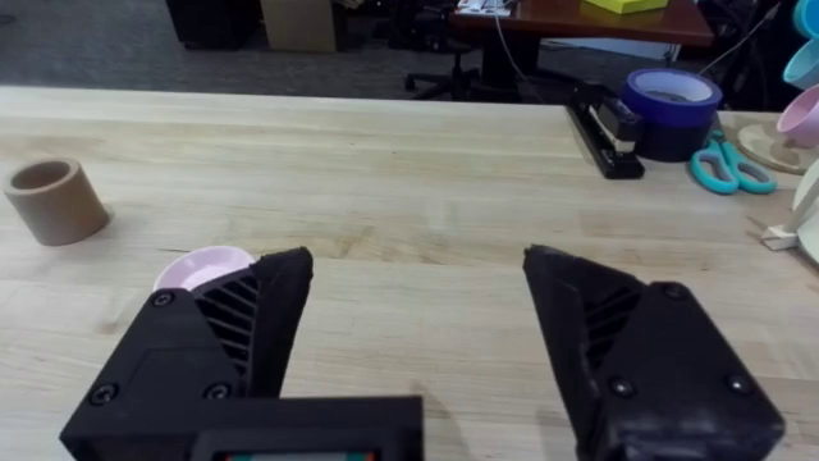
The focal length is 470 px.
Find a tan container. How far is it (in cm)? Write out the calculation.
Location: (55, 201)
Edge pixels: (32, 162), (78, 241)
Apparent size = √((78 − 32)² + (241 − 162)²) = 91 px
Physical size ≈ 8.0 cm
Depth = focal length × physical size / apparent size = 470 × 8.0 / 91 = 41.3 cm
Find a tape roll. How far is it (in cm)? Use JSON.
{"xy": [672, 96], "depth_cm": 53.5}
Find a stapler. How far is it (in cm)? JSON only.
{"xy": [608, 128], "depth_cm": 51.2}
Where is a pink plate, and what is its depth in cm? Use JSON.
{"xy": [198, 269], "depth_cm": 39.0}
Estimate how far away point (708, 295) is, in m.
0.376
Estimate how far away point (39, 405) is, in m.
0.304
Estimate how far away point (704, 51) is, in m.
3.065
